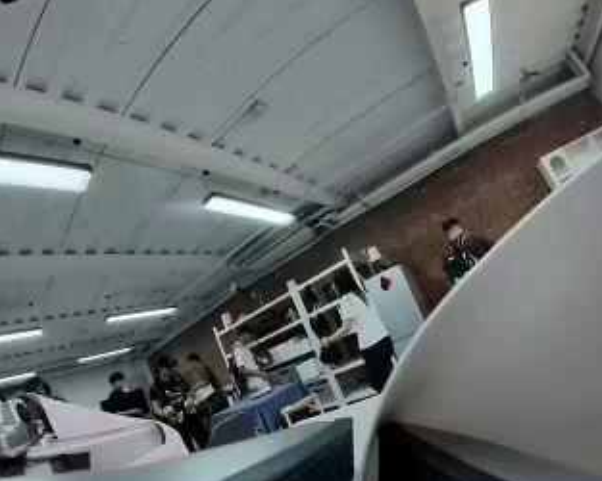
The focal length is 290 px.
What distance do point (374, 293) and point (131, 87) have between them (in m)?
2.988

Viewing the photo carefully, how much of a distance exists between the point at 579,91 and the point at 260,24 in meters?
3.798

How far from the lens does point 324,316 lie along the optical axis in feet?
12.216

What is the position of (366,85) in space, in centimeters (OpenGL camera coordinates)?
(51.2, 134.4, -234.6)

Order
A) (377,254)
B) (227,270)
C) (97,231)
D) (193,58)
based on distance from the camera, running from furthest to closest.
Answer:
(227,270), (377,254), (97,231), (193,58)

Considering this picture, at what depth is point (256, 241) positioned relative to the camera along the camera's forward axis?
4212mm

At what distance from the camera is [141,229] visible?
311.9 cm

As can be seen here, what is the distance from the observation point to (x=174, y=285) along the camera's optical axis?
15.772 ft

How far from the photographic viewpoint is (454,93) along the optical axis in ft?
7.986

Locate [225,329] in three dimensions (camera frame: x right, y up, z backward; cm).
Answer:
(-124.9, -141.7, -461.7)

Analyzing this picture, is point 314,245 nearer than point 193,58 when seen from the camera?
No

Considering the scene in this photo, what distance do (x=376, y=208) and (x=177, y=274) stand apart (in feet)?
10.319

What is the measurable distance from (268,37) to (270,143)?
3.456 ft

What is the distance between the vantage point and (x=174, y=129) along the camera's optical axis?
2151mm

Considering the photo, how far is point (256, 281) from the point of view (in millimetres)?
5162

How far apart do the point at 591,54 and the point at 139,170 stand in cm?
476.1

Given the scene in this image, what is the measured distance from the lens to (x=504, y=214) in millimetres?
2988

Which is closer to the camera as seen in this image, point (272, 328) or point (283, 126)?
point (283, 126)

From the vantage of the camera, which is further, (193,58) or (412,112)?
(412,112)

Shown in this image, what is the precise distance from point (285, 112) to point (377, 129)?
110.7cm

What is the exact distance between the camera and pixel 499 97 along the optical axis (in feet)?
9.490

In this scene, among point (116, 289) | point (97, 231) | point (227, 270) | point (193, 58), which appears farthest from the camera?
point (227, 270)

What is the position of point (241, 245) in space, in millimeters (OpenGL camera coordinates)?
(-814, -59, -4032)
